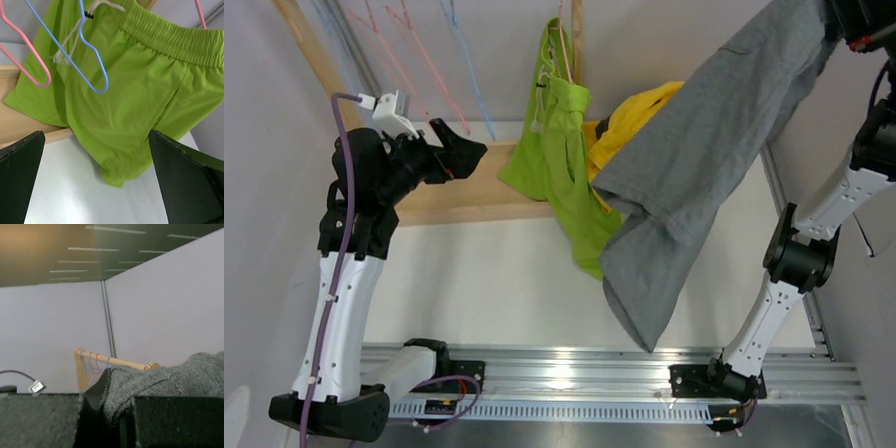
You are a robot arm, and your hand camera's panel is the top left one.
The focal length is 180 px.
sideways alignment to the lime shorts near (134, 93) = right by 2.5 inches
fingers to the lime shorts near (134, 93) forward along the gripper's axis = 5.7 inches
